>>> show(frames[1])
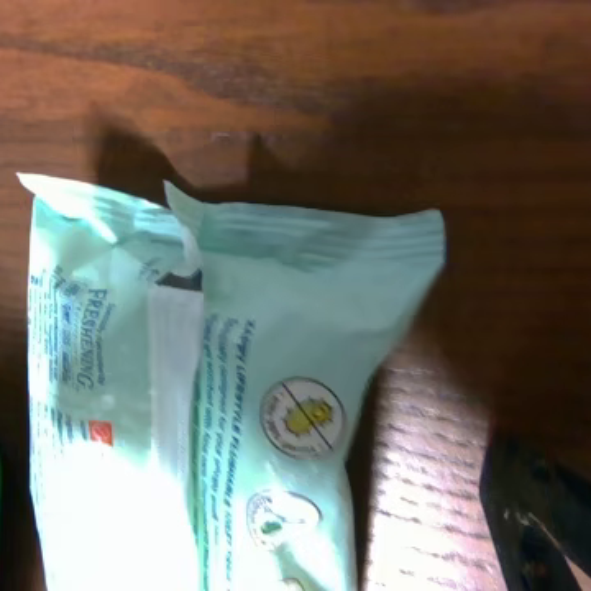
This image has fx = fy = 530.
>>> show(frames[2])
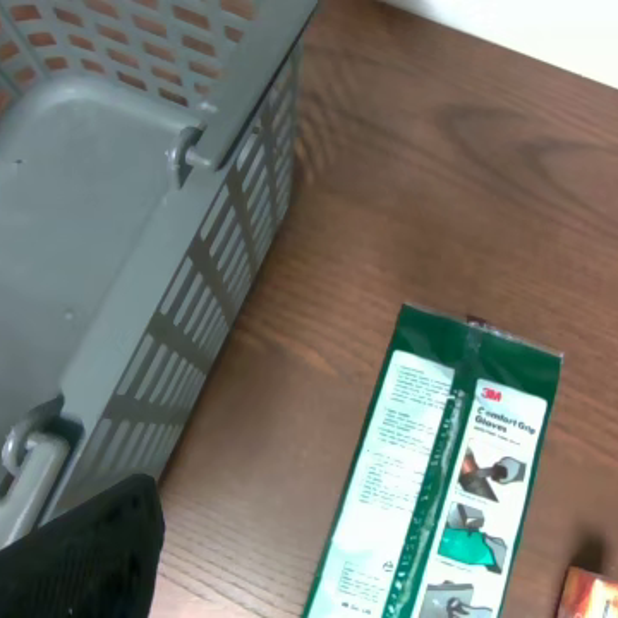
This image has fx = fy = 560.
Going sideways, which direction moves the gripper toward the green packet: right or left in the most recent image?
right
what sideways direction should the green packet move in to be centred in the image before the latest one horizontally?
right
